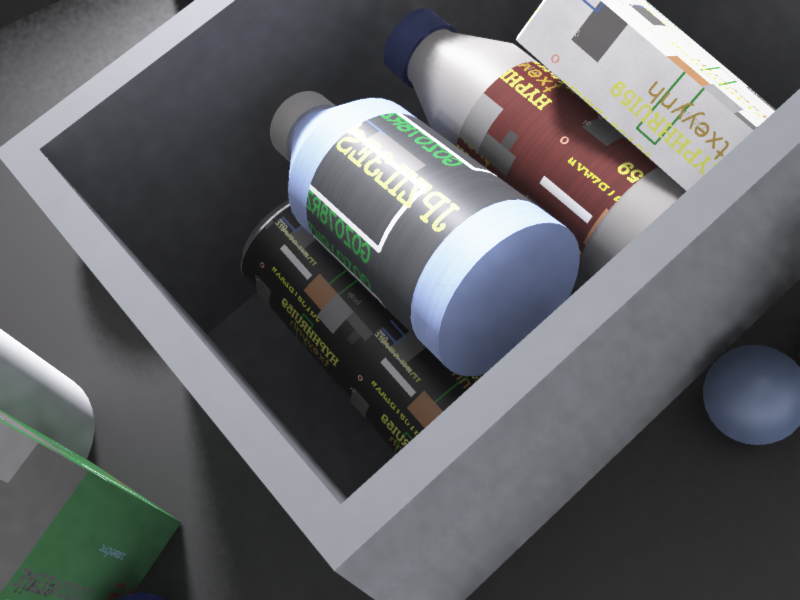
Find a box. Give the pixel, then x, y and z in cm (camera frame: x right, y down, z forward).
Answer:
(646, 81), at (8.3, -7.3, 30.6)

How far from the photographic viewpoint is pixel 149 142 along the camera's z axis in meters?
0.360

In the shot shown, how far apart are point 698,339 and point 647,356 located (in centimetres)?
5.2

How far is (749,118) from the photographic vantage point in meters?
0.305

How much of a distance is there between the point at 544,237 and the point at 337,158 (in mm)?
81

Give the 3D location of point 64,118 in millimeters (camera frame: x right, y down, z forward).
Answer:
(-122, -66, 331)

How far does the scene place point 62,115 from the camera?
331 mm

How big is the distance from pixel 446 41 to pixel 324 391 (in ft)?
0.592

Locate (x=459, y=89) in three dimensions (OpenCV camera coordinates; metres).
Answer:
(0.023, -0.080, 0.345)

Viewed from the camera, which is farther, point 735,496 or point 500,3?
point 500,3

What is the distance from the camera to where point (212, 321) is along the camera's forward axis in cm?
47.0

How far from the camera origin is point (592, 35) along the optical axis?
1.021 feet

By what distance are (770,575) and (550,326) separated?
0.639 feet

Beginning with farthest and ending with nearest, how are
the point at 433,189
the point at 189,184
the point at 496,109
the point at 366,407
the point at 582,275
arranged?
the point at 582,275 > the point at 189,184 > the point at 366,407 > the point at 496,109 > the point at 433,189

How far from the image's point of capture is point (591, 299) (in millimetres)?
264

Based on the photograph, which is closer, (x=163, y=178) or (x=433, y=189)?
(x=433, y=189)

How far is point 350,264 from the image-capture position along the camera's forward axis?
0.323 m

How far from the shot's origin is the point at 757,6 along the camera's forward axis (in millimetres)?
402
